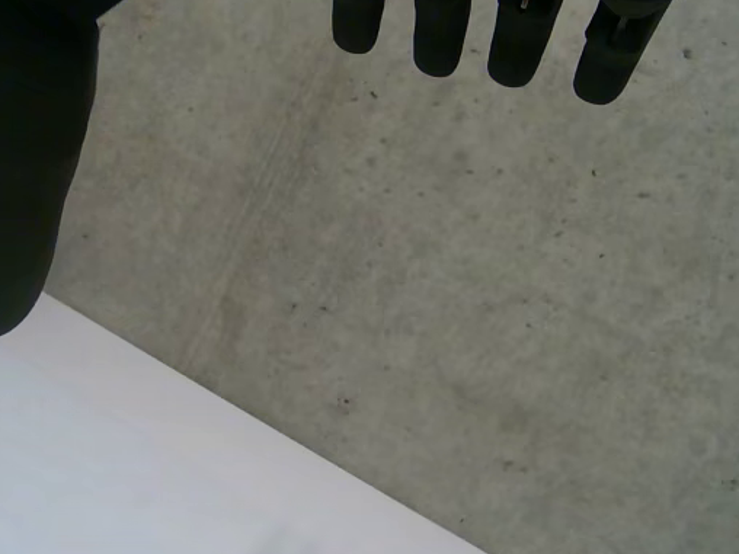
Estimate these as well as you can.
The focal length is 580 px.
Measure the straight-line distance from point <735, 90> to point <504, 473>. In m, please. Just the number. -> 0.482
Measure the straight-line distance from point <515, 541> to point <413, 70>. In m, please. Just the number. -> 0.563
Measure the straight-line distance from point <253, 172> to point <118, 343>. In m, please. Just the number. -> 0.288
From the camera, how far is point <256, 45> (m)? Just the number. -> 0.707
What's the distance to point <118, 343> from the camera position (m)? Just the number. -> 0.734
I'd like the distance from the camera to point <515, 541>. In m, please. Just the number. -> 0.677
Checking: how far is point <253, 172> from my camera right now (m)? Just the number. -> 0.715
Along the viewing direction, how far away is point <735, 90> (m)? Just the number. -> 0.617
